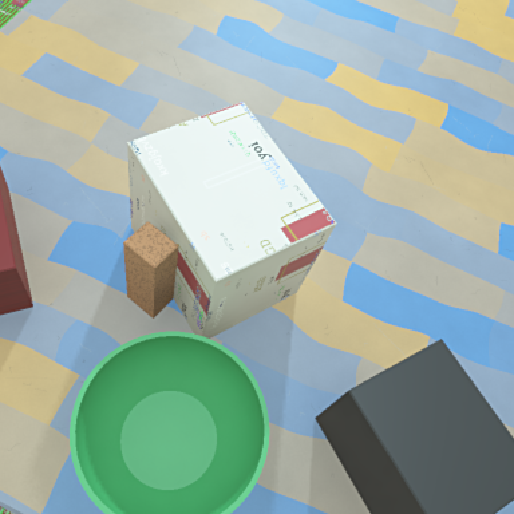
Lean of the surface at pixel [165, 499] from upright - 47°
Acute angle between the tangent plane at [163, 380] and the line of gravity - 48°
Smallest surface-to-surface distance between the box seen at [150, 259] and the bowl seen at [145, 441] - 2.4 cm
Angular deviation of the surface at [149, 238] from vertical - 90°
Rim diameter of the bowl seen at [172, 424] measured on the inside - 9.5 cm
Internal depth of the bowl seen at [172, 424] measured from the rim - 3.6 cm
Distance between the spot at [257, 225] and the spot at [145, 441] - 13.7 cm
